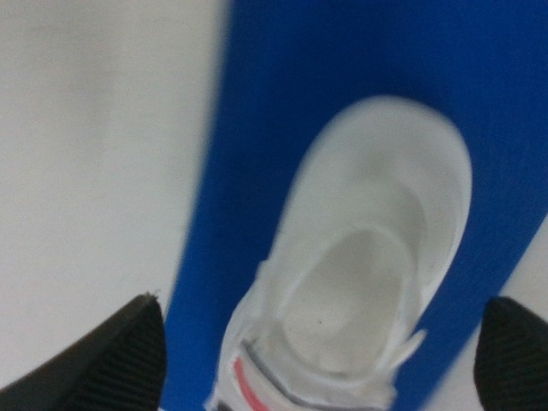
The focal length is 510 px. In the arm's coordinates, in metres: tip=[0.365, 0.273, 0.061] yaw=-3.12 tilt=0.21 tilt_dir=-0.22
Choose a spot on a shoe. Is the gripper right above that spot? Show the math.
Shoe: pixel (363, 257)
Spot straight below the gripper: (338, 262)
Error right in the picture ≈ 0.007 m
Error up in the picture ≈ 0.002 m
Picture right, in the arm's axes = (cos(yaw), sin(yaw)) = (cos(-3.12), sin(-3.12)) = (-1.000, -0.022)
Picture up, in the arm's axes = (-sin(yaw), cos(yaw)) = (0.022, -1.000)
Move = error right × picture right + error up × picture up = 0.007 × (-1.000, -0.022) + 0.002 × (0.022, -1.000) = (-0.007, -0.002) m
Target = tip + move = (0.365, 0.273) + (-0.007, -0.002) = (0.358, 0.271) m
Distance to move = √((-0.007)² + (-0.002)²) = 0.007 m
Lined up (within 0.02 m)? 0.007 < 0.02, so yes
